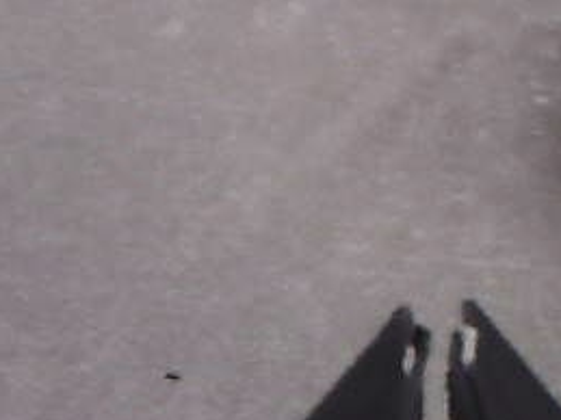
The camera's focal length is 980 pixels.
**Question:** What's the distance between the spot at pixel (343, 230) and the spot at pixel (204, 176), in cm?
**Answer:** I'd say 5.1 cm.

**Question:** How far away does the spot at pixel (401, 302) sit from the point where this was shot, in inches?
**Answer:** 11.4 in from the camera.

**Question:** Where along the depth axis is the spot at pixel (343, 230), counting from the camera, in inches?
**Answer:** Its depth is about 12.3 in.

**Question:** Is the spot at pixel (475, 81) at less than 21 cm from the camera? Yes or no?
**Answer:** No

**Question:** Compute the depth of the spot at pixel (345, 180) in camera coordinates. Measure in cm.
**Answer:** It's about 33.1 cm away.

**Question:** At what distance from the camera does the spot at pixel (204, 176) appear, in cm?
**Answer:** That's 33.0 cm.

